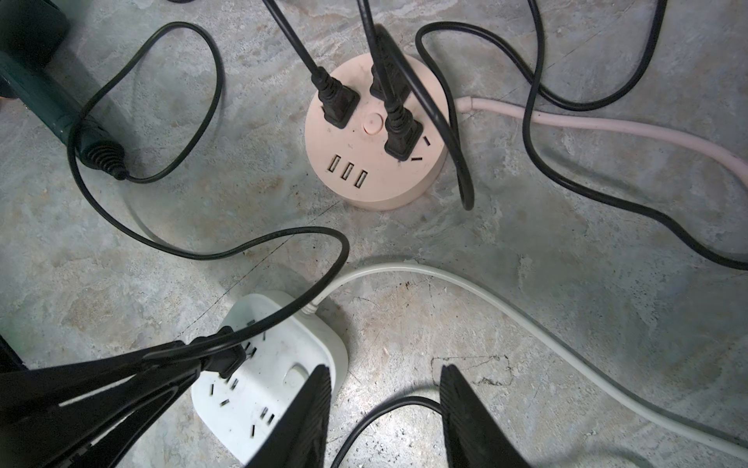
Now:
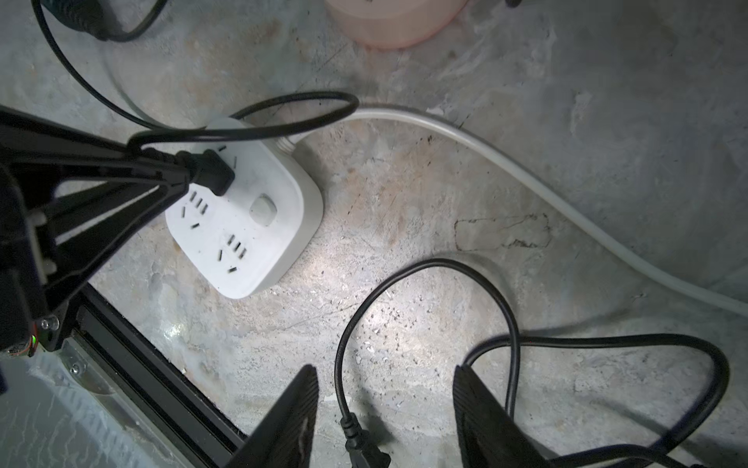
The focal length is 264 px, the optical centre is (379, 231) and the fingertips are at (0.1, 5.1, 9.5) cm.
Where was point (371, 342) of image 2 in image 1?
out of view
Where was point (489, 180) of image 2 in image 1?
[458, 323]
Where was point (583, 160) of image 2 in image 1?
[532, 311]
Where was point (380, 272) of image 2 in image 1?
[365, 405]
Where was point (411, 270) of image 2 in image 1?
[393, 405]
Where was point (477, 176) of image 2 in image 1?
[448, 319]
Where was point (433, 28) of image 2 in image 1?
[408, 200]
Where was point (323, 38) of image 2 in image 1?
[318, 195]
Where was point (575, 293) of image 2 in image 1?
[538, 430]
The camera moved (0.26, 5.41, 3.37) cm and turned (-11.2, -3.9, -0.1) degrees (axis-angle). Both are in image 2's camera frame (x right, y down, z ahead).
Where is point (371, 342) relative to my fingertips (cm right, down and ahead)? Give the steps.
Match in image 1: out of view, so can't triangulate
Depth by eye ≈ 19.0 cm
Right of the camera ≈ -0.6 cm
Down from the camera ≈ 7.4 cm
From the fingertips = (right, down, depth) − fingertips = (-0.6, 7.4, 19.0) − (0.1, 5.1, 9.5) = (-0.7, 2.3, 9.5) cm
Between the fingers? no
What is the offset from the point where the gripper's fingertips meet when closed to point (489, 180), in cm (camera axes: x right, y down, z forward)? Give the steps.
Match in image 1: (458, 323)
Lens distortion: small, but non-square pixels can throw off triangulation
Depth by eye ≈ 16.3 cm
Right of the camera ≈ 6.8 cm
Down from the camera ≈ -2.9 cm
From the fingertips = (right, down, depth) − fingertips = (6.8, -2.9, 16.3) − (0.1, 5.1, 9.5) = (6.7, -8.0, 6.8) cm
Between the fingers? no
